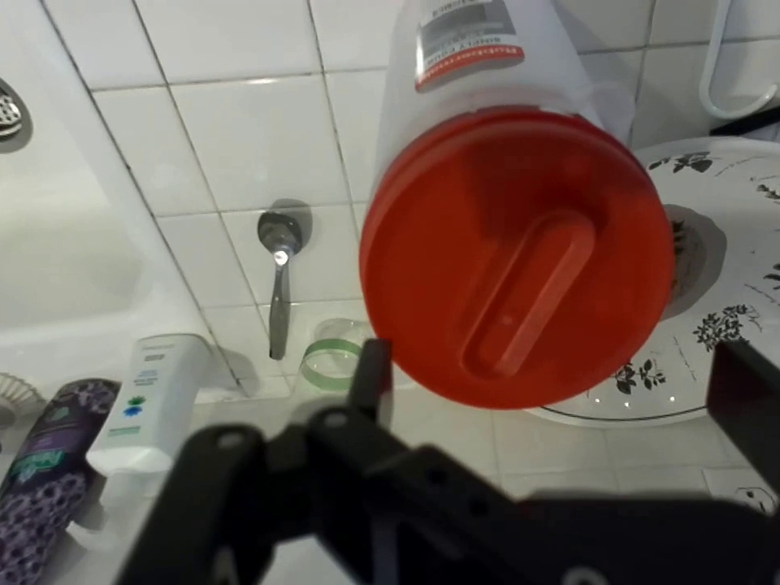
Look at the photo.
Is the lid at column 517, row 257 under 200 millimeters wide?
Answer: yes
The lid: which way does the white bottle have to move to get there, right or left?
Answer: right
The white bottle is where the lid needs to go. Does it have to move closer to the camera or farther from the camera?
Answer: farther
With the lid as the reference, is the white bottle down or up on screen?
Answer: down
